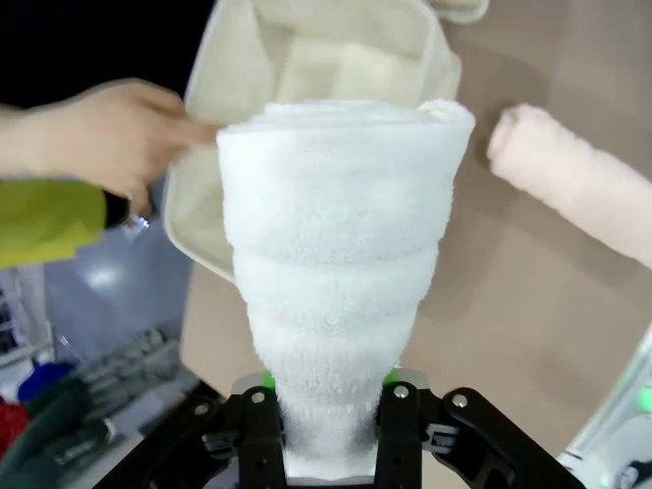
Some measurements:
**what is distance of the white rolled towel seen at [340, 296] to the camera
A. 15 centimetres
B. 9 centimetres**
B. 9 centimetres

**distance from camera to pixel [183, 265]?
A. 160 centimetres
B. 307 centimetres**
A. 160 centimetres

**Is the gap between the camera and pixel [489, 103] smaller than 10 centimetres?
A. Yes
B. No**
B. No

**Need depth of pixel [354, 299] from the camera.
A. 15 centimetres
B. 25 centimetres
C. 9 centimetres**
C. 9 centimetres

**What's the depth of pixel [228, 343] in this frame?
A. 81 centimetres
B. 36 centimetres
C. 122 centimetres
D. 54 centimetres**
D. 54 centimetres

**The white rolled towel seen at [340, 296] from pixel [198, 357], distance?
A. 56 centimetres
B. 26 centimetres**
A. 56 centimetres

**From where the camera stands, is pixel [62, 467] or pixel [63, 282] closer?
A. pixel [63, 282]
B. pixel [62, 467]**
B. pixel [62, 467]

